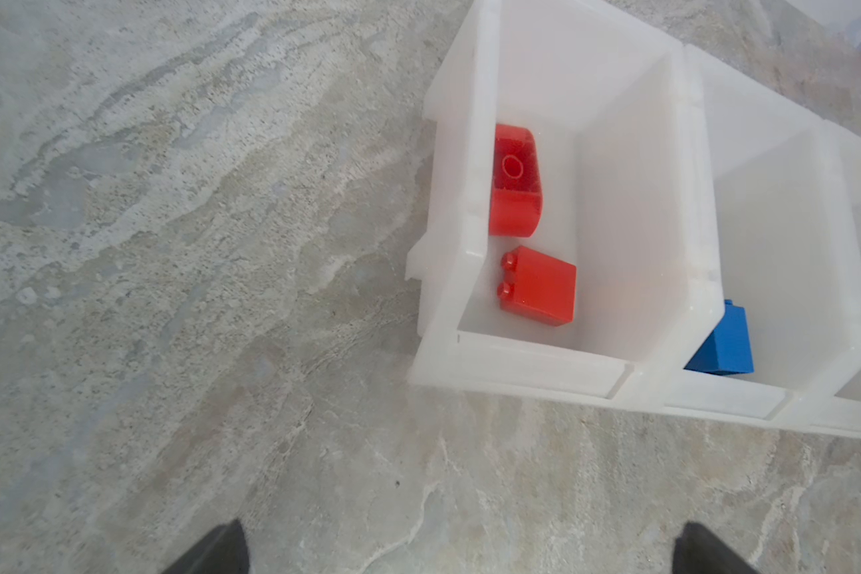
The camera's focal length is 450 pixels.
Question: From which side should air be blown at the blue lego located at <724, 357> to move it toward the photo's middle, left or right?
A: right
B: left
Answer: A: right

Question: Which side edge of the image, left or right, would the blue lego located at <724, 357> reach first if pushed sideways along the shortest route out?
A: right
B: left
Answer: A: right

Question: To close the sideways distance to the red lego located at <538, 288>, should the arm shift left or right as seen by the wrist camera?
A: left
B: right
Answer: B: right

